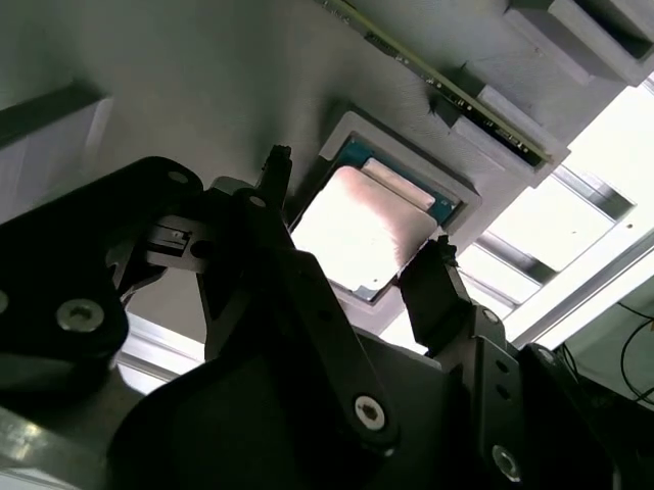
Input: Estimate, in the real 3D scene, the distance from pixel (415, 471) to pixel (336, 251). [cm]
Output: roughly 9.3 centimetres
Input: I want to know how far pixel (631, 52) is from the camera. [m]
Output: 0.106 metres, roughly.
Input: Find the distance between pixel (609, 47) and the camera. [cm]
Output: Roughly 10.3 centimetres.
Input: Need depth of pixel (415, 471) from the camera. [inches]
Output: 2.5 inches from the camera.
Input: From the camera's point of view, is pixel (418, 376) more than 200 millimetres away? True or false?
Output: False.
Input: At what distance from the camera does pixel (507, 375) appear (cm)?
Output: Estimated at 9.0 centimetres.
